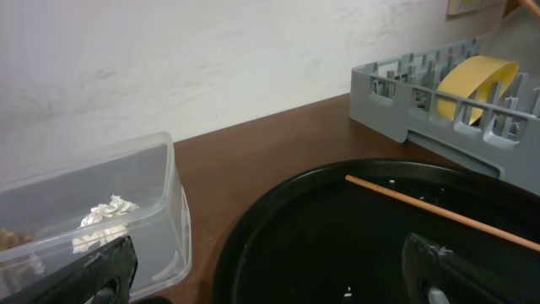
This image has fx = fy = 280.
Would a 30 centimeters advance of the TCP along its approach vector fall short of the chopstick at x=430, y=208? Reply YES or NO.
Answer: NO
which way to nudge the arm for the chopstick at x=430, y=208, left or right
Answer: right
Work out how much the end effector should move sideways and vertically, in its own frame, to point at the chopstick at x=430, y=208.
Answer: right by 19.3 centimeters, down by 13.1 centimeters
